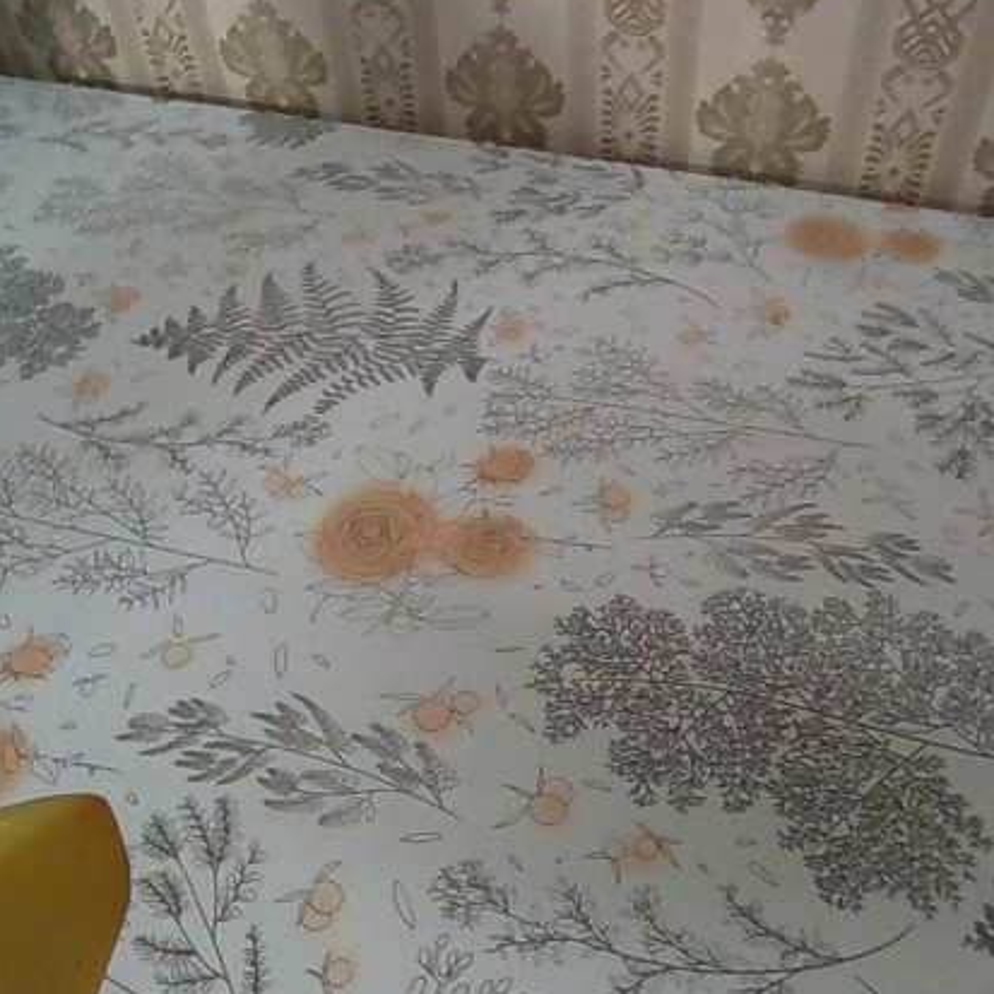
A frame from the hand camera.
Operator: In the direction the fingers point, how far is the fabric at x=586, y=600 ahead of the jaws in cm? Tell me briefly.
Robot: 20.6 centimeters forward.
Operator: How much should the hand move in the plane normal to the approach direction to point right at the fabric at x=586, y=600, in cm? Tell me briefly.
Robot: The gripper should go 0.3 centimeters right and 10.3 centimeters down.
